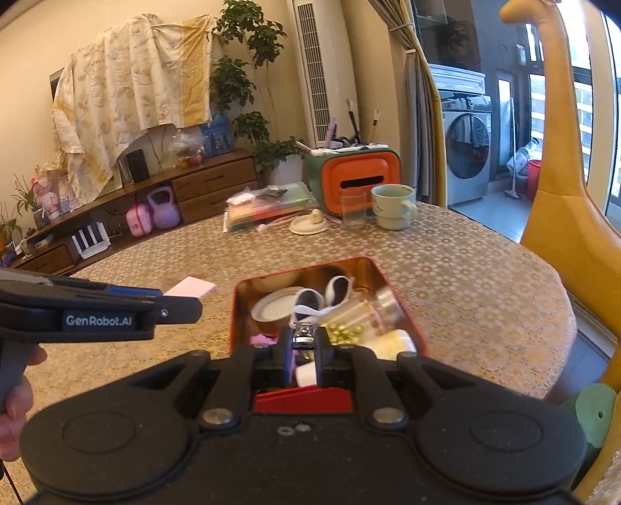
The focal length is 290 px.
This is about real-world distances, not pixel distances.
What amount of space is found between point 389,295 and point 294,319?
10.4 centimetres

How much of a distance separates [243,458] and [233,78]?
5.998 ft

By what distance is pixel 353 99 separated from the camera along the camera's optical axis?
161.5 centimetres

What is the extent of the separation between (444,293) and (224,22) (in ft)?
6.08

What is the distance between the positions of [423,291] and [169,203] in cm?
162.1

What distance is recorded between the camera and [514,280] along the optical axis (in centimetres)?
37.0

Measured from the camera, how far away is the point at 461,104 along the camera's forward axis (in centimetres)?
151.1

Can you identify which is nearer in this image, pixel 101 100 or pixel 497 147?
pixel 101 100

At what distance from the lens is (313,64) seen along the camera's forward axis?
143.9 cm

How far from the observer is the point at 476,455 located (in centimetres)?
3.9

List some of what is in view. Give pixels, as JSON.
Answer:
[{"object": "small metal nail clipper", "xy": [303, 337]}]

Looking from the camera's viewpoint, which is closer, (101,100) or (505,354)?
(505,354)

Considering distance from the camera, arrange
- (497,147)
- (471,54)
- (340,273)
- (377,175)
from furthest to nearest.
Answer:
(497,147) → (471,54) → (377,175) → (340,273)

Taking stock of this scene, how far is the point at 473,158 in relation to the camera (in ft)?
5.71

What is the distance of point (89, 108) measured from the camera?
1.26 metres

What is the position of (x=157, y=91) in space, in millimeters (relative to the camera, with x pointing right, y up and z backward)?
(-907, 1071, -1379)

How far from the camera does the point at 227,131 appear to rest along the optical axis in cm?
177.3

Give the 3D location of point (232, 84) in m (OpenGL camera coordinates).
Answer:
(-0.423, 1.058, -1.411)
